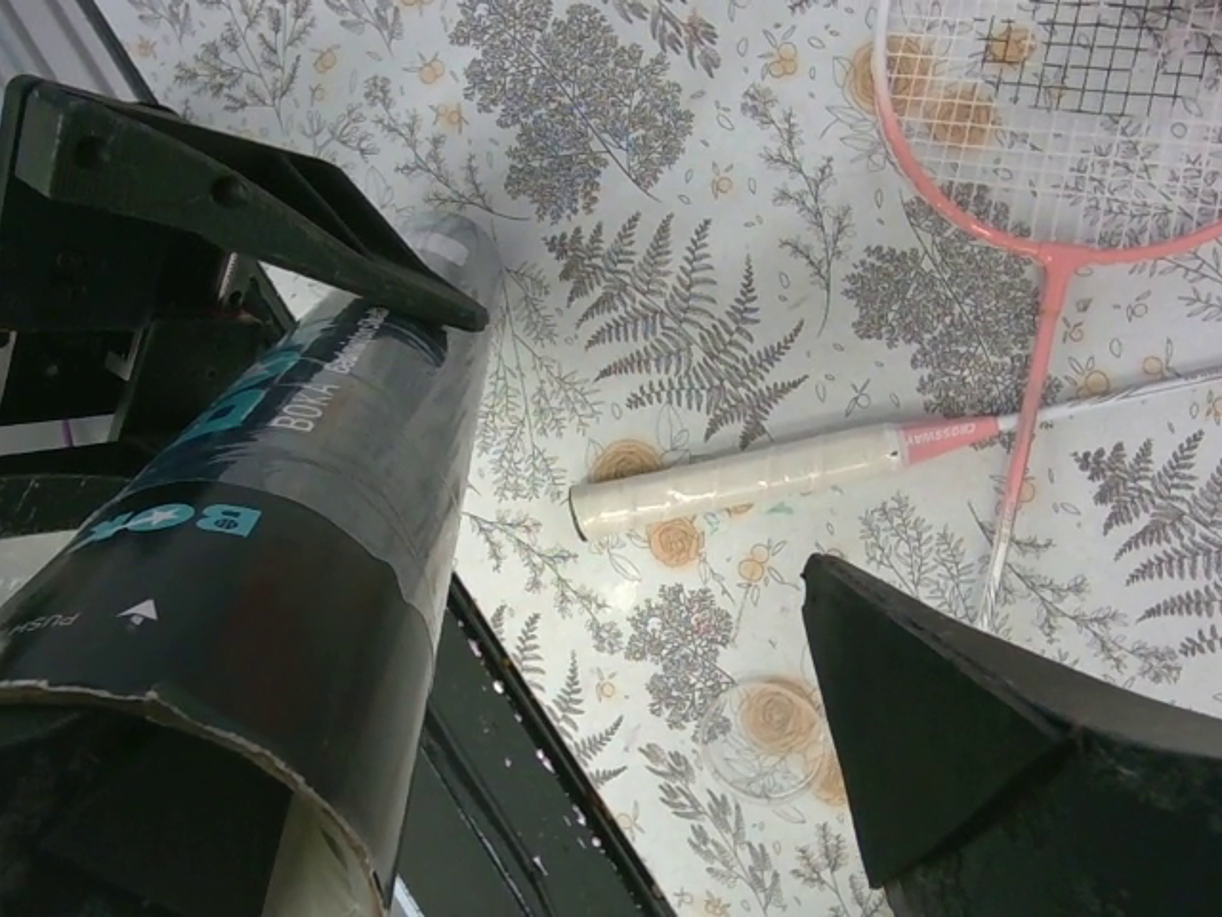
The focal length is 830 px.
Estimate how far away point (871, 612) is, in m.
0.12
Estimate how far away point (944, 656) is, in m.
0.09
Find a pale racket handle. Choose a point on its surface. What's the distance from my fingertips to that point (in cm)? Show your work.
Where the fingertips would meet: pixel (566, 570), depth ≈ 14.9 cm
Pale racket handle: pixel (829, 459), depth ≈ 39.7 cm
Ahead = object depth − fingertip depth = 39.7 − 14.9 = 24.8 cm
Right of the fingertips ≈ 12.5 cm
Down from the fingertips ≈ -2.2 cm
Total distance = √(ahead² + right² + down²) = √(24.8² + 12.5² + (-2.2)²) = 27.9 cm
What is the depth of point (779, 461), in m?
0.40
